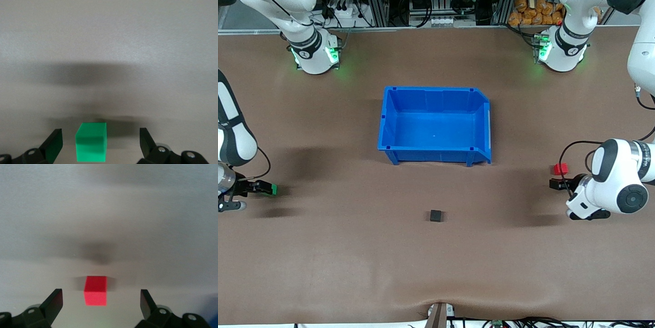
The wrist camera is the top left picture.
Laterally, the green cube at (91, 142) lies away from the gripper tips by 1.1cm to the left.
